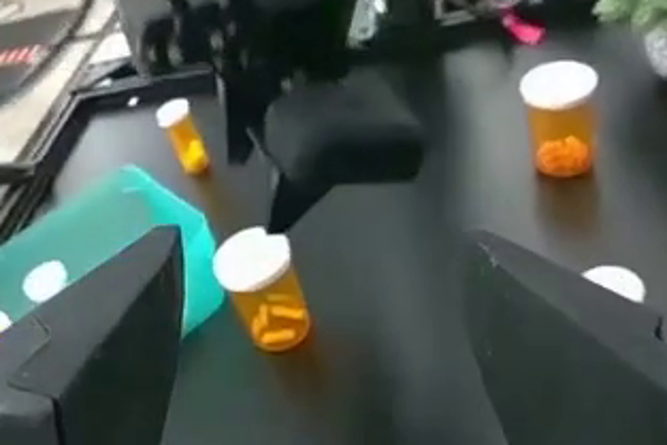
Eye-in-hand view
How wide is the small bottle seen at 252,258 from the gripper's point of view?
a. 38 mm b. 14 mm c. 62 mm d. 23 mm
a. 38 mm
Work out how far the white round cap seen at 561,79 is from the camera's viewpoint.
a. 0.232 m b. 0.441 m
b. 0.441 m
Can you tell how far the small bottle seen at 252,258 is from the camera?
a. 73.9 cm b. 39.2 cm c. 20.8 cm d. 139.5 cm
b. 39.2 cm
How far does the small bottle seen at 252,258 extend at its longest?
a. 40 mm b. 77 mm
b. 77 mm
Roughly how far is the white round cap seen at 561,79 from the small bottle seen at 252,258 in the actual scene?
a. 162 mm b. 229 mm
b. 229 mm
